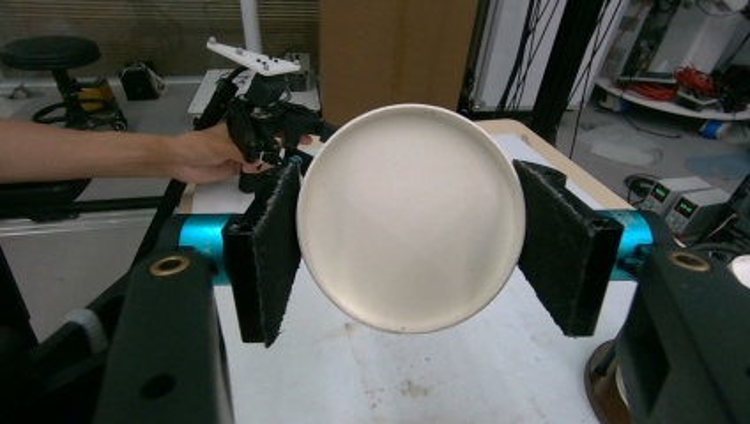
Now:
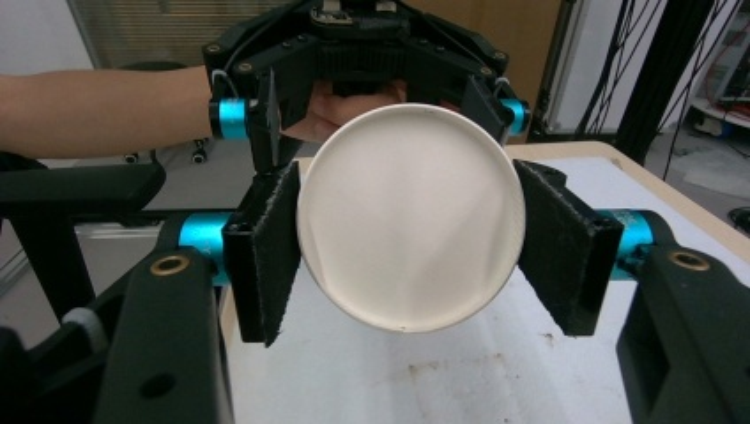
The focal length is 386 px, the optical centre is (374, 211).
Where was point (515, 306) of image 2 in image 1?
hidden
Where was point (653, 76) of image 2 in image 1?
[560, 59]
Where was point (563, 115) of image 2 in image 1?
[487, 94]
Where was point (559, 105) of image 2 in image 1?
[484, 83]
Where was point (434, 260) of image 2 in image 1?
moved
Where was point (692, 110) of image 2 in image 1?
[597, 88]
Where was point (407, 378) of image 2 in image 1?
[346, 336]
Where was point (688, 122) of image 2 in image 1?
[594, 99]
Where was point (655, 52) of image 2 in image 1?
[561, 36]
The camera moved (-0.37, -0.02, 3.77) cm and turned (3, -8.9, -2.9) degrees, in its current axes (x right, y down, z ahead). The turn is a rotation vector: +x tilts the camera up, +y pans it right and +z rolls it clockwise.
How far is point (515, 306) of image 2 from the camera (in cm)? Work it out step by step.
In image 1: hidden, so can't triangulate
Estimated depth ≈ 34.0 cm
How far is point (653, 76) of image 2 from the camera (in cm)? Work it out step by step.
In image 1: (560, 59)
Lens distortion: small
Without the rotation = (560, 59) rotated by (-3, 8.9, 2.9) degrees = (644, 81)
Parallax in x = 644 - 653 = -9 px, too small to triangulate
Estimated depth ≈ 116.6 cm
